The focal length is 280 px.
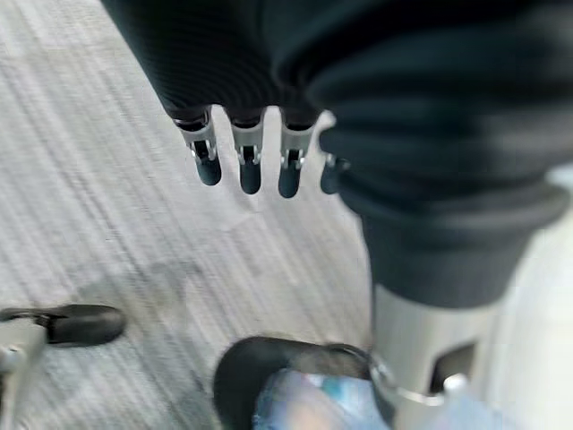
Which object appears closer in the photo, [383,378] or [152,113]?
[383,378]

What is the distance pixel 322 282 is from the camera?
0.610m

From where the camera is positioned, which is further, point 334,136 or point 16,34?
point 16,34

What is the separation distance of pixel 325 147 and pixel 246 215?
0.508m

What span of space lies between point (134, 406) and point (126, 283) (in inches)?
7.56

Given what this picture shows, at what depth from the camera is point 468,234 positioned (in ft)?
0.169

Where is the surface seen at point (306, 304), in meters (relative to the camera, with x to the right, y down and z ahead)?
(0.030, 0.153, 0.585)

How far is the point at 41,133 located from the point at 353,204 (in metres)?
0.588

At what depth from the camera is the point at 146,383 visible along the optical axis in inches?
17.84

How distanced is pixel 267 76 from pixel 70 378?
0.536 meters

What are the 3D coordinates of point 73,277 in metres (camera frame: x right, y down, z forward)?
(-0.340, 0.072, 0.438)

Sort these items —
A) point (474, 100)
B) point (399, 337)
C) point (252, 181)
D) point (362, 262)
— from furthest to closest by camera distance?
1. point (362, 262)
2. point (252, 181)
3. point (399, 337)
4. point (474, 100)

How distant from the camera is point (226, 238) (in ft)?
1.780

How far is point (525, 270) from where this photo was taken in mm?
543

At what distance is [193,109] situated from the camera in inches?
3.92

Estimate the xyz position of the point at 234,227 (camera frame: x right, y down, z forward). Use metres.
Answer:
(-0.115, -0.006, 0.552)

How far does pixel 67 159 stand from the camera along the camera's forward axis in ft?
1.508

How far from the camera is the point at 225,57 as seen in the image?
0.210 ft

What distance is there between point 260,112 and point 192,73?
0.039 meters

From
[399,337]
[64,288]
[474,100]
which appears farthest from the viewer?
[64,288]

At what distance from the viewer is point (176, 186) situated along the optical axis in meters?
0.521

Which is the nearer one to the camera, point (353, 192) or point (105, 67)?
point (353, 192)

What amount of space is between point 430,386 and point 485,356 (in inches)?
21.58
